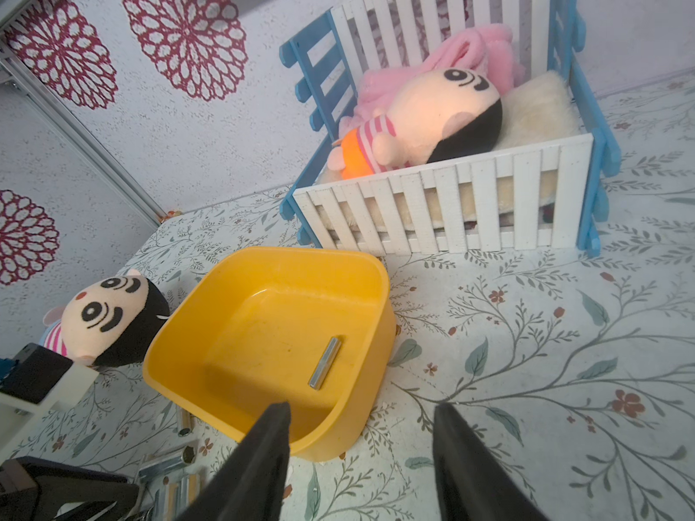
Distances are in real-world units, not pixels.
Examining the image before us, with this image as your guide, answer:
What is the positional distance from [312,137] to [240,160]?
18.4 cm

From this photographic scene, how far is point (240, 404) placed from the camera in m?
0.30

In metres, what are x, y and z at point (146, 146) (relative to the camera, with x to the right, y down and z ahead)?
(-0.464, -0.247, 0.689)

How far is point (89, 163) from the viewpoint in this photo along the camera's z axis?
71.0 cm

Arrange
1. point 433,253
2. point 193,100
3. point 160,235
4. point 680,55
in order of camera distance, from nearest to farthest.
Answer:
point 433,253, point 680,55, point 193,100, point 160,235

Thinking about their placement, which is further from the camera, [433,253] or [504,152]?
[433,253]

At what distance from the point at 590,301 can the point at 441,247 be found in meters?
0.14

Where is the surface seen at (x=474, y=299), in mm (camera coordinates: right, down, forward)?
(120, 34, 270)

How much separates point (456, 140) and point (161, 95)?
2.026ft

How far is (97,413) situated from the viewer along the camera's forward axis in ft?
1.26

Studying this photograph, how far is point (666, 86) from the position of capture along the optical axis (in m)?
0.35

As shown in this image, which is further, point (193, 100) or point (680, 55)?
point (193, 100)

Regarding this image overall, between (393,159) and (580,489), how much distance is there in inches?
10.34

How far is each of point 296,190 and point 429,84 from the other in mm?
170

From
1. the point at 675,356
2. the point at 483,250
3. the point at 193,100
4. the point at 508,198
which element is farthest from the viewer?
the point at 193,100

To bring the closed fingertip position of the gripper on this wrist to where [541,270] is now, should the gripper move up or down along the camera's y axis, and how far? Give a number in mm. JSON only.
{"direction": "up", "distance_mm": 40}

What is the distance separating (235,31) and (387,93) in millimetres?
308

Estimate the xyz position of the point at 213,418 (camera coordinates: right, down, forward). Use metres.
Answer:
(-0.097, 0.108, 0.219)

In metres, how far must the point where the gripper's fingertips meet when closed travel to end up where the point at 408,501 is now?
0.15

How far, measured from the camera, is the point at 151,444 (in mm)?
317

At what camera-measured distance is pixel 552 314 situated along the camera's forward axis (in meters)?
0.23

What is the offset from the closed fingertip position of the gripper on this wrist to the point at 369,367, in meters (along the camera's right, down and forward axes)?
(0.013, 0.026, 0.123)

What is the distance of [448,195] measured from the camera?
26.6 centimetres

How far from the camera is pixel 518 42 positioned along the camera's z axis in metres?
0.37

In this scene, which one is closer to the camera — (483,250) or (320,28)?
(483,250)

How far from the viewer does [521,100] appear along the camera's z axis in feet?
0.95

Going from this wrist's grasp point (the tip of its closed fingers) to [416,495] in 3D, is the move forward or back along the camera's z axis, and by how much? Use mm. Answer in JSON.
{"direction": "forward", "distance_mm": 101}
